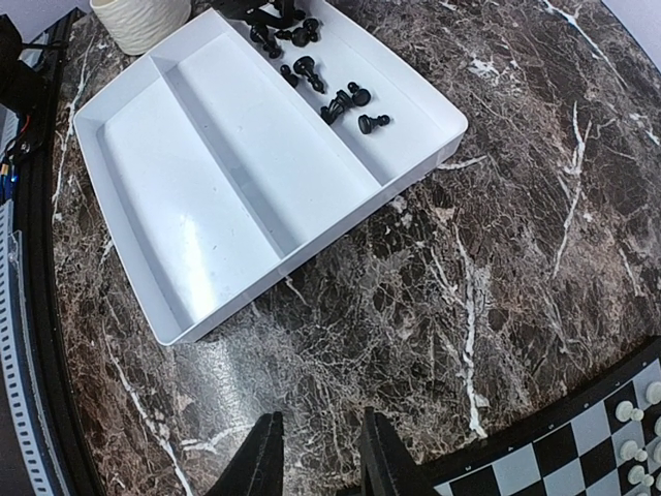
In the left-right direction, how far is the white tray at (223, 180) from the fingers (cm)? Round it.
Roughly 8 centimetres left for the white tray at (223, 180).
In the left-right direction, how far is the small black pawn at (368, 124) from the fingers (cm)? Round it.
Roughly 4 centimetres right for the small black pawn at (368, 124).
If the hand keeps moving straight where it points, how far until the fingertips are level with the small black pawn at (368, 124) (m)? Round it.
0.21 metres forward.
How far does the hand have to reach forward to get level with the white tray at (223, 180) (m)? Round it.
0.21 metres in the pointing direction.
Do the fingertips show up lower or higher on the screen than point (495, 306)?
In the 2D image, the fingertips appear lower than point (495, 306).
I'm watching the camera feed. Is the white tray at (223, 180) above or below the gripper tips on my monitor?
In the frame, the white tray at (223, 180) is above the gripper tips.
